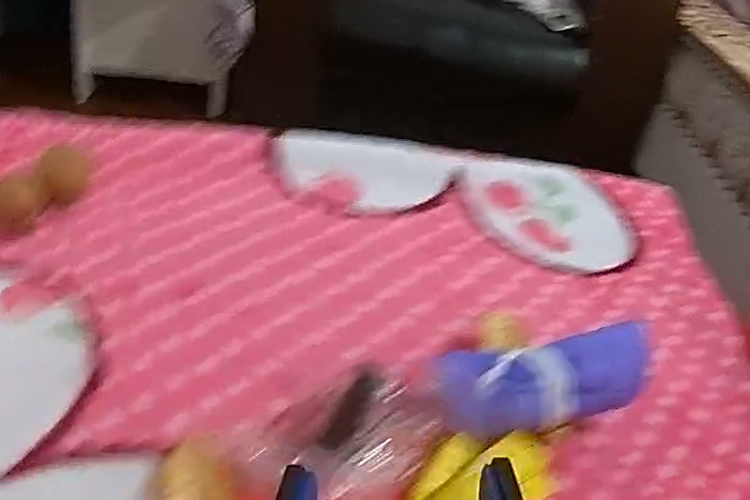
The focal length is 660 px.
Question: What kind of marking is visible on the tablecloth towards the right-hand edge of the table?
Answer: Small pale dots

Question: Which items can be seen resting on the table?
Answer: White mats, round brown objects, a rolled bundle, clear plastic packaging and yellow items

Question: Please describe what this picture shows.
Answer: The picture is a blurry view of a table with a pink patterned cloth, on which lie white mats with red and green designs, a rolled bundle with a white band, clear plastic packaging, yellow items and round brown objects.

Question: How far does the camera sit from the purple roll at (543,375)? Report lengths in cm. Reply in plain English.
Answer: The estimated depth of the purple roll at (543,375) from the camera is 26.8cm.

